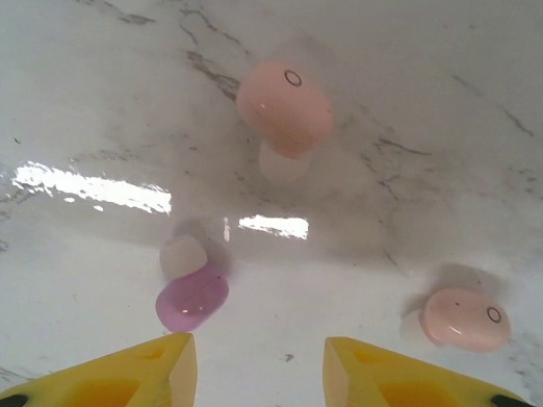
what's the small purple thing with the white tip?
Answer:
looks like an earbud
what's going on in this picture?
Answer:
a gripper with yellow fingers is over a shiny white marble-look surface with two pink earbuds and a purple one lying on it.
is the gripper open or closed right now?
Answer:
it's open
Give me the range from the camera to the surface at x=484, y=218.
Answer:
4.2 in.
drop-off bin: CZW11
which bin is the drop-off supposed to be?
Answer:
the drop-off bin is CZW11.
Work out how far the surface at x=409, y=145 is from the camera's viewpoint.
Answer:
3.9 in.
